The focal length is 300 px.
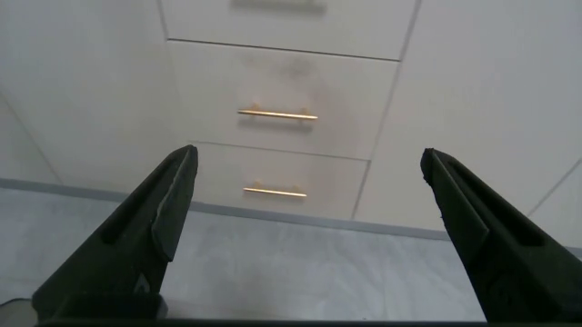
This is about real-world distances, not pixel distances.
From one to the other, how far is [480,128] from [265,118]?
406 millimetres

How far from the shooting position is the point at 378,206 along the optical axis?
712mm

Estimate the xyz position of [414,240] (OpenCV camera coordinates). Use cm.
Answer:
(35.3, 21.7, 84.3)

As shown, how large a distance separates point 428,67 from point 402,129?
0.124m

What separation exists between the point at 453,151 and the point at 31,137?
0.963 meters

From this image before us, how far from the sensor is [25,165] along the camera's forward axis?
2.585ft

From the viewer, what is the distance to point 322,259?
0.786 meters

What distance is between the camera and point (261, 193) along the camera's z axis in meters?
0.704

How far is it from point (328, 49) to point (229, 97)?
8.03 inches

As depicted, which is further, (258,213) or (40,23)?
(258,213)

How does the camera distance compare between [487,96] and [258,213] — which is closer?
[487,96]

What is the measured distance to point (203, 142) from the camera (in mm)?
645

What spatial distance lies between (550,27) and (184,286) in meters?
0.871

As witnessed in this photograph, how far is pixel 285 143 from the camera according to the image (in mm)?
620

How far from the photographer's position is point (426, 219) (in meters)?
0.730

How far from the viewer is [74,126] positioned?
2.203 feet

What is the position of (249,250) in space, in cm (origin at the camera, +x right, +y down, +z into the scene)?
(-10.9, 23.3, 80.1)

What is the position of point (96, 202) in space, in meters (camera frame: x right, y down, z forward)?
(-0.589, 0.117, 0.900)

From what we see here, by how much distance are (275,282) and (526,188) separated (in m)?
0.609

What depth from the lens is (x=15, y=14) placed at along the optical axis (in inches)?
20.09

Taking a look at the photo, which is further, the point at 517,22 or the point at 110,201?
the point at 110,201
